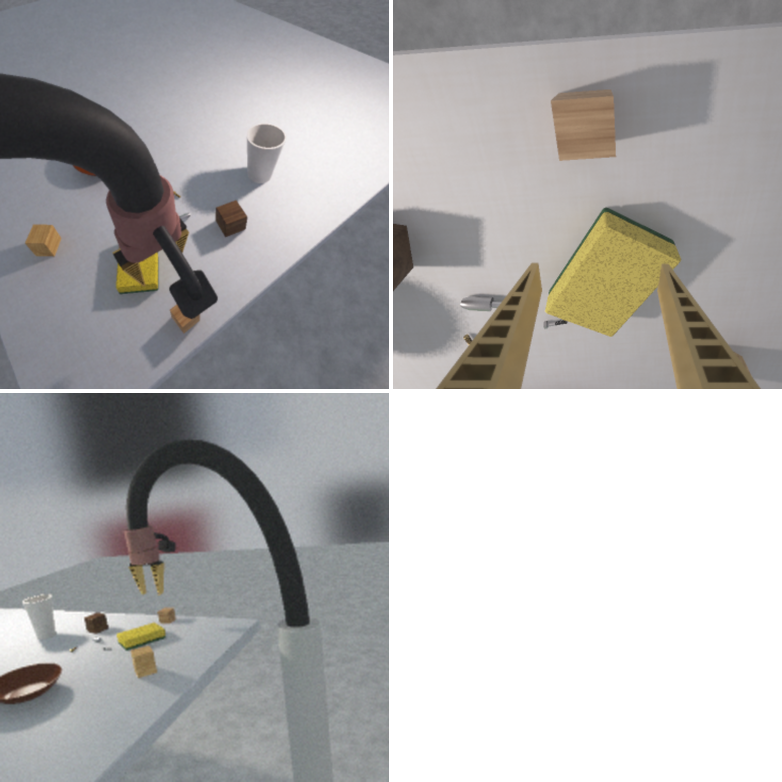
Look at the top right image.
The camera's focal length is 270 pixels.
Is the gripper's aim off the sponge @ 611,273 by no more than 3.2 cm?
nope
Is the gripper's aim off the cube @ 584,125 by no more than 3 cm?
nope
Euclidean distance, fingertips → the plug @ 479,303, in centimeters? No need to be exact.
17
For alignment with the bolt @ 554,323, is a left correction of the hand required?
yep
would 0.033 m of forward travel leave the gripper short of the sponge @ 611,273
yep
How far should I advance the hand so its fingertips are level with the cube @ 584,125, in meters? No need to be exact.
0.06
